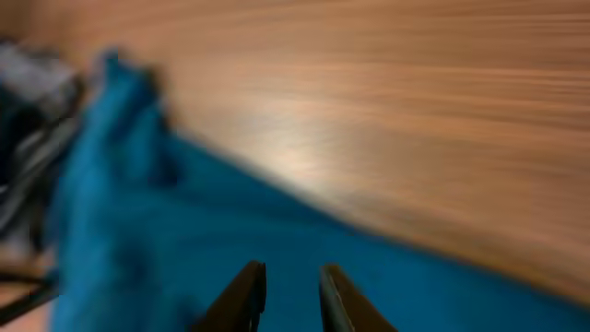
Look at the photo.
**Question:** Could you estimate how far pixel (322, 183) is from the camera in inches? Reply in plain English.
**Answer:** 7.3 in.

**Question:** What's the depth of pixel (210, 35) in this frame in inches? Reply in plain English.
**Answer:** Somewhere near 10.2 in.

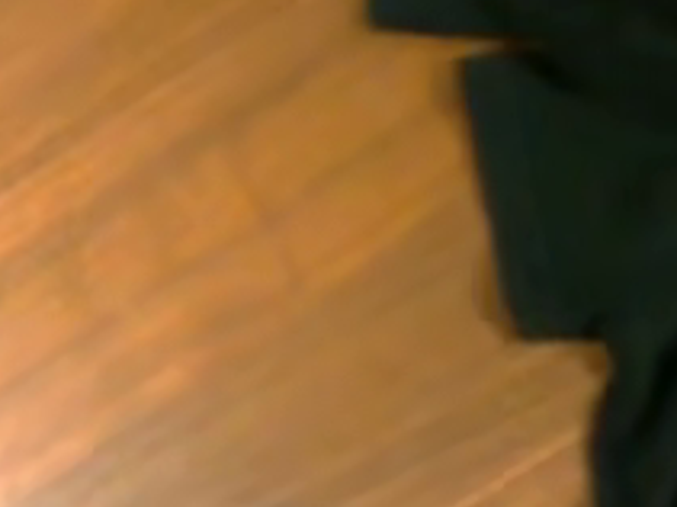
**Question:** Could you estimate how far pixel (598, 377) is from the camera in inches? Reply in plain English.
**Answer:** 18.6 in.

**Question:** What's the depth of pixel (332, 328) in this frame in inches? Reply in plain English.
**Answer:** Somewhere near 19.9 in.

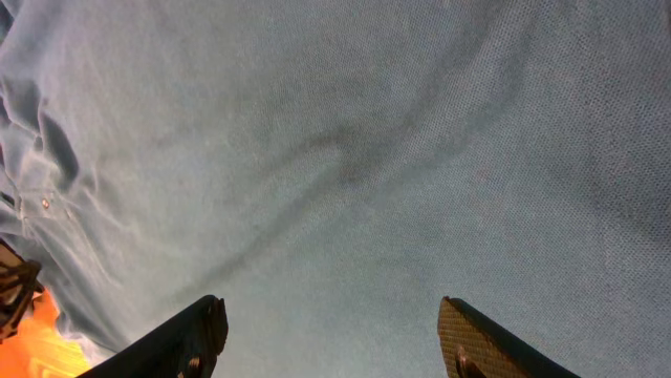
**Question:** Could you estimate how far pixel (290, 218) is from the camera in inches? Reply in plain English.
**Answer:** 8.5 in.

**Question:** What's the depth of pixel (555, 50) in this frame in inches? Reply in plain English.
**Answer:** Somewhere near 4.9 in.

